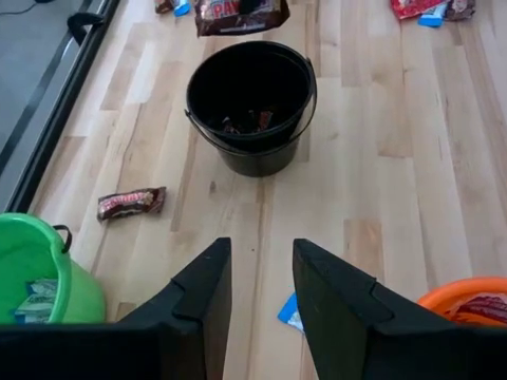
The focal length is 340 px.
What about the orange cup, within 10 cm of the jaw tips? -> No.
